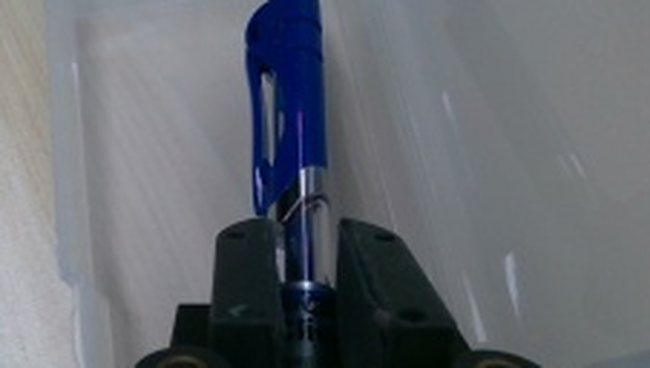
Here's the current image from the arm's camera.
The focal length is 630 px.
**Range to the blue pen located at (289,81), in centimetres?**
11.3

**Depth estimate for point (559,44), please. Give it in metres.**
0.168

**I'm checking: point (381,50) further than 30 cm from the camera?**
No

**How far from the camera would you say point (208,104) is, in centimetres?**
15.0

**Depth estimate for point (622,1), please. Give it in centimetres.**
17.5

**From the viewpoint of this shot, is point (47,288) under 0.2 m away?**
Yes

